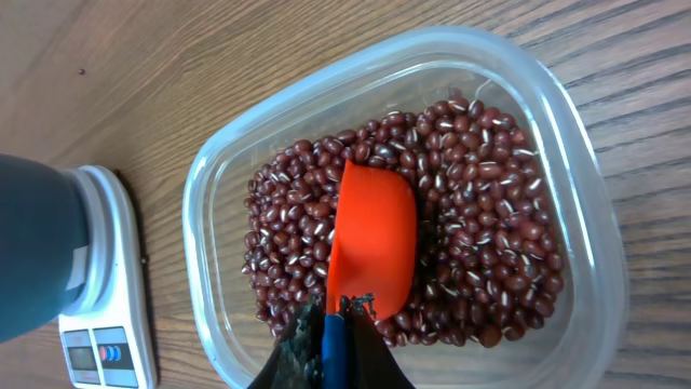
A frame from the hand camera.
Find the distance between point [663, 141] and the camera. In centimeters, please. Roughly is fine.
about 13 cm
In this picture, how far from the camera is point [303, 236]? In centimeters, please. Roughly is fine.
about 16 cm
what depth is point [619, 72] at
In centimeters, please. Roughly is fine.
about 13 cm
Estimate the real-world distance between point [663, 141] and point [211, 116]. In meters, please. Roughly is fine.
about 0.27 m
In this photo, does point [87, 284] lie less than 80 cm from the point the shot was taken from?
yep
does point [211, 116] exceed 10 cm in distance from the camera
yep
